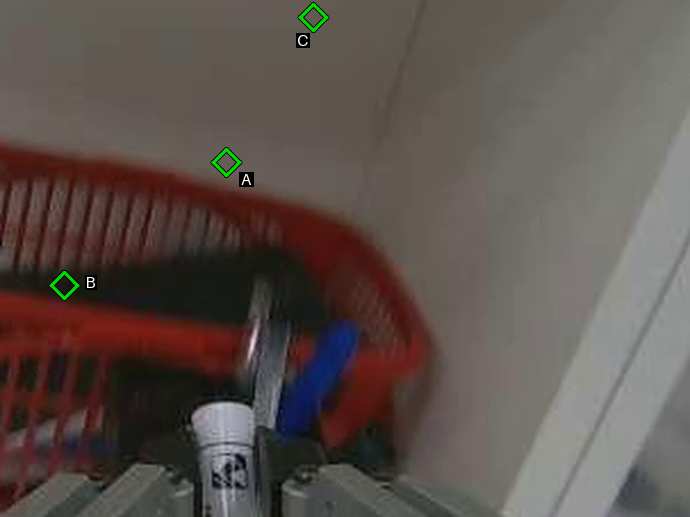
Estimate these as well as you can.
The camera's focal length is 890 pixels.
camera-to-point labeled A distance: 49 centimeters
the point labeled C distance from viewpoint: 47 centimeters
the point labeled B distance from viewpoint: 43 centimeters
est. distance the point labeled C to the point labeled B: 19 centimeters
